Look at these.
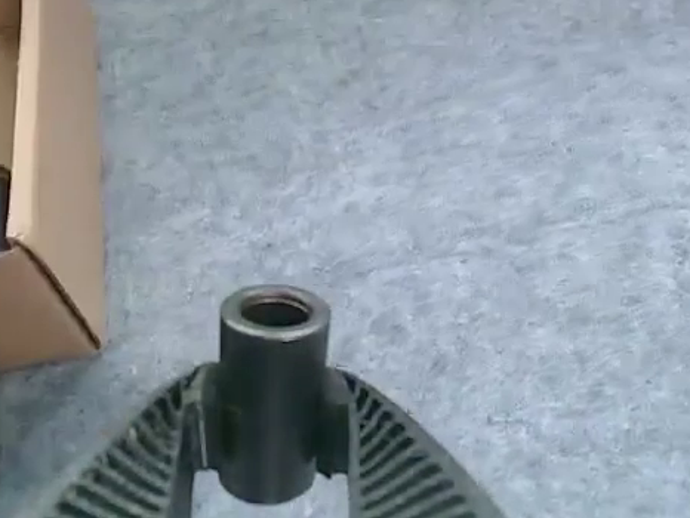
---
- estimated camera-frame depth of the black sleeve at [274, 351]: 4 in
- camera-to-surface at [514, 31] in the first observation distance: 12 in
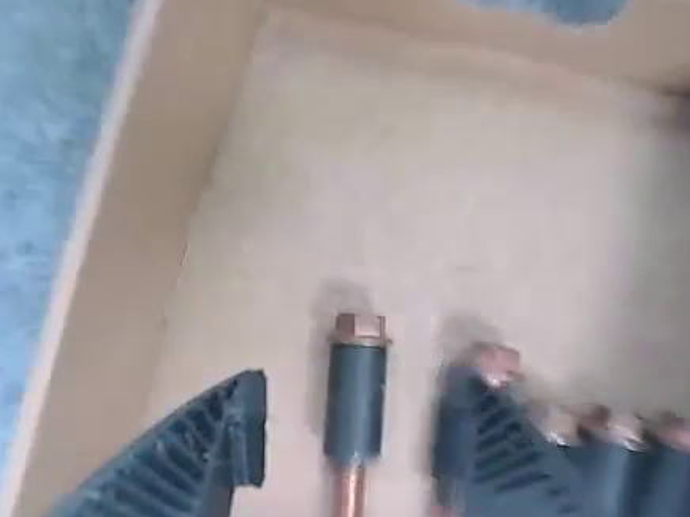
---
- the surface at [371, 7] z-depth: 9 in
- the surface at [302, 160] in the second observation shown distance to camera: 10 in
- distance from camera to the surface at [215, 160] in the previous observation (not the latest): 11 in
